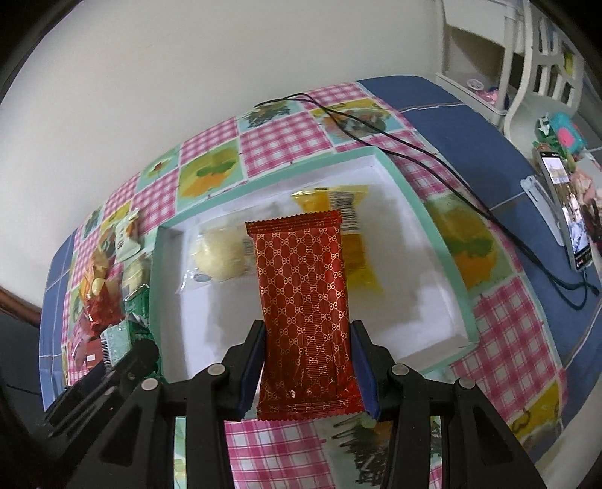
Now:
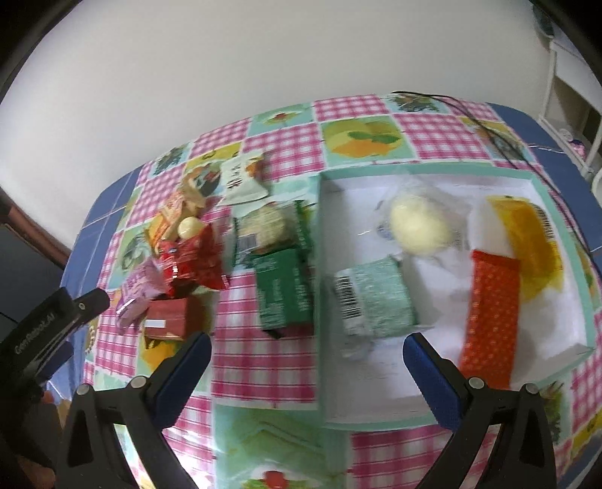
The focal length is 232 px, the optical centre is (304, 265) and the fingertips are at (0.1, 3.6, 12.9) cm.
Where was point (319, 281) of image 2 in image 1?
[152, 315]
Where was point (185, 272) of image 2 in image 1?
[96, 320]
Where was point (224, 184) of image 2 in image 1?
[116, 245]
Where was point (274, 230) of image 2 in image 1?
[137, 279]
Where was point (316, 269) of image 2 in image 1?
[150, 306]
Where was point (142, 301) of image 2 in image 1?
[83, 344]
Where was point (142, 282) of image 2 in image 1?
[80, 331]
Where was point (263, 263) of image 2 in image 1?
[130, 306]
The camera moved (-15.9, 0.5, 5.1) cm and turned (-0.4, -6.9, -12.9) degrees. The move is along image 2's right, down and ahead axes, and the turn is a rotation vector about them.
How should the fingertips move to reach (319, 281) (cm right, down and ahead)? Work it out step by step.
Match in image 1: (152, 315)
Lens distortion: too large to triangulate
Estimated depth ≈ 17.5 cm
Right of the camera = (x − centre x) × depth / focal length = (319 − 304) × 17.5 / 232 = 1.1 cm
Down from the camera = (y − centre y) × depth / focal length = (281 − 265) × 17.5 / 232 = 1.2 cm
From the fingertips = (right, down, depth) − fingertips = (1.1, 1.2, 17.5) − (0.1, 3.6, 12.9) = (1.0, -2.4, 4.6) cm
Would closing now pinch that exact spot? no
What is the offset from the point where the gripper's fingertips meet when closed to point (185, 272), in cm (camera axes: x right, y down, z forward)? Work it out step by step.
Match in image 1: (96, 320)
Lens distortion: too large to triangulate
Estimated depth ≈ 20.2 cm
Right of the camera ≈ -11.5 cm
Down from the camera ≈ 0.7 cm
From the fingertips = (right, down, depth) − fingertips = (-11.5, 0.7, 20.2) − (0.1, 3.6, 12.9) = (-11.6, -2.9, 7.3) cm
Would closing now pinch that exact spot? no
